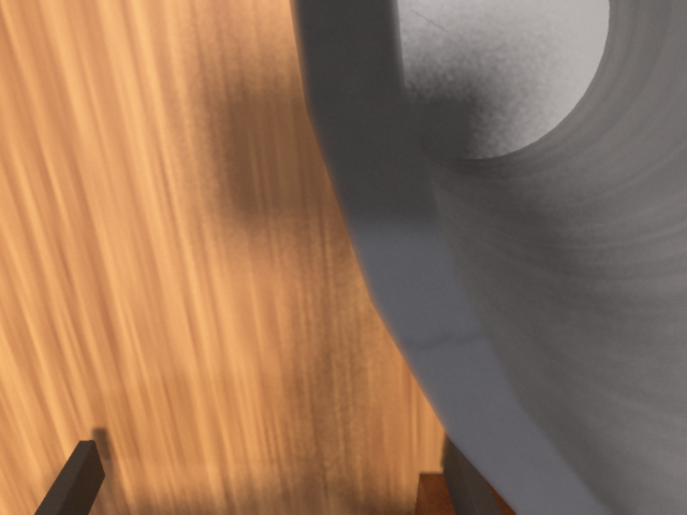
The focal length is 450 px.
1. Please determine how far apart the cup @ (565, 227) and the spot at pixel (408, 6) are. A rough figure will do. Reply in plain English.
The distance of the cup @ (565, 227) from the spot at pixel (408, 6) is about 2 inches.
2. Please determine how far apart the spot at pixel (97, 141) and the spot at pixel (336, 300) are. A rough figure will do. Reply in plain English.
The distance of the spot at pixel (97, 141) from the spot at pixel (336, 300) is about 3 inches.
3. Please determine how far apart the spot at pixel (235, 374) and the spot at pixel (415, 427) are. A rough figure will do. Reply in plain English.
The distance of the spot at pixel (235, 374) from the spot at pixel (415, 427) is about 2 inches.
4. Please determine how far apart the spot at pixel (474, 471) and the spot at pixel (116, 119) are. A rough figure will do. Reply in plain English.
The distance of the spot at pixel (474, 471) from the spot at pixel (116, 119) is about 5 inches.
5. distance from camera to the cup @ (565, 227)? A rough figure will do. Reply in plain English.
As far as I can tell, the cup @ (565, 227) is 3 inches from the camera.
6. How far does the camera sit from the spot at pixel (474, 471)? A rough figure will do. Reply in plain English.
The distance between the camera and the spot at pixel (474, 471) comes out to 5 inches.
